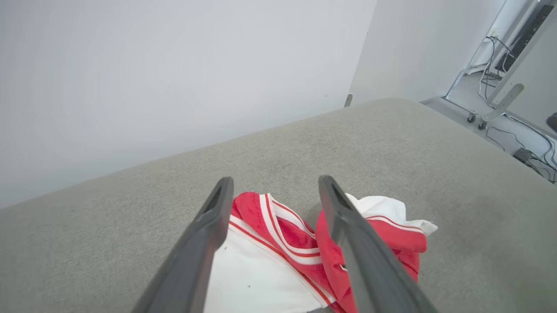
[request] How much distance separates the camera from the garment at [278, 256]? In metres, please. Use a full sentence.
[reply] The estimated depth of the garment at [278, 256] from the camera is 0.247 m.
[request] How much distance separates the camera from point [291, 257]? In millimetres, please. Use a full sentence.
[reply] From the viewpoint of this photo, point [291, 257] is 238 mm away.
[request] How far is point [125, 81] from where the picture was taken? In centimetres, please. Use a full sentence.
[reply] The range from the camera to point [125, 81] is 37.6 cm.
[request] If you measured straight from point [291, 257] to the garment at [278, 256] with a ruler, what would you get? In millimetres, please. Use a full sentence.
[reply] The distance separating point [291, 257] and the garment at [278, 256] is roughly 17 mm.
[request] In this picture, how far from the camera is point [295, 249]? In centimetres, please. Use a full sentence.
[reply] The estimated depth of point [295, 249] from the camera is 24.2 cm.
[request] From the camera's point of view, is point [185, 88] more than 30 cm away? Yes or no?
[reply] Yes
